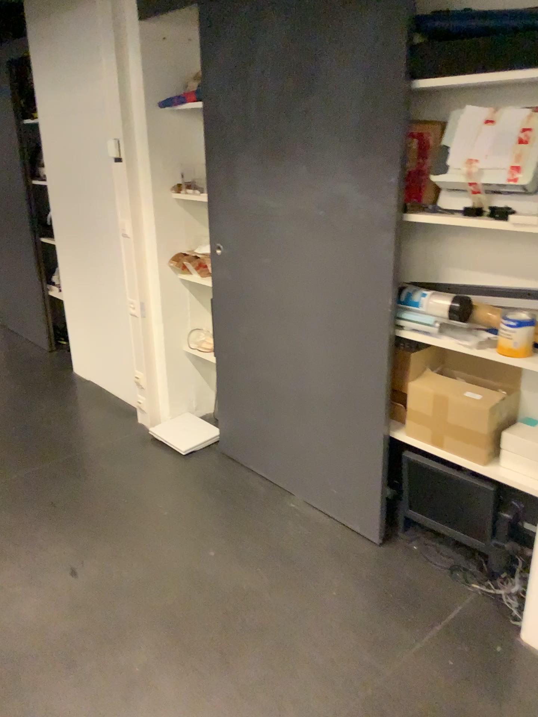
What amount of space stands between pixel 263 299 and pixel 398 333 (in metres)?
0.63

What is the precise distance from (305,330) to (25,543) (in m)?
1.40

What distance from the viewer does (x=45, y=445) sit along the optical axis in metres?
3.14

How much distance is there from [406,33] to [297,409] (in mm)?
1425

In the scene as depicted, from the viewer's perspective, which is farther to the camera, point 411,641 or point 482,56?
point 411,641

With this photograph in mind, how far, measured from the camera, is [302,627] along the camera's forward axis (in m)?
1.94

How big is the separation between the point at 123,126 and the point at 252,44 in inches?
38.5

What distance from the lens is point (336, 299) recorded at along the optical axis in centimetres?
218

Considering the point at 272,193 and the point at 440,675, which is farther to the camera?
the point at 272,193

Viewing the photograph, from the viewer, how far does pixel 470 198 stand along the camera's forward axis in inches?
70.5

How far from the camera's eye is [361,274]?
207 centimetres

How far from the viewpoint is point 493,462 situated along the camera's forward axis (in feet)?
6.56

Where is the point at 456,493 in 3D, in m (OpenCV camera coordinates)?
(0.68, 0.51, 2.13)

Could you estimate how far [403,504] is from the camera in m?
2.33

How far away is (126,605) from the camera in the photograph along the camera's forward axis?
204cm

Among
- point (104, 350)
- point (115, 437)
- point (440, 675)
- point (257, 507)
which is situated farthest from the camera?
point (104, 350)

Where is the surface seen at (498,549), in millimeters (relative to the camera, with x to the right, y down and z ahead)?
(806, 693, 2076)

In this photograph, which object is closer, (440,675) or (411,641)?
(440,675)

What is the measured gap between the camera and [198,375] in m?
3.40

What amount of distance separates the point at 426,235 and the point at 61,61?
2.33 meters

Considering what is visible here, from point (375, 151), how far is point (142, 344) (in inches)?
69.3

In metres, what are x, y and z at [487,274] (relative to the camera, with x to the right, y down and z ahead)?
(0.75, -0.26, 2.02)

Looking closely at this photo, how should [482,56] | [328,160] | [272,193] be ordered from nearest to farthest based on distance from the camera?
[482,56] < [328,160] < [272,193]
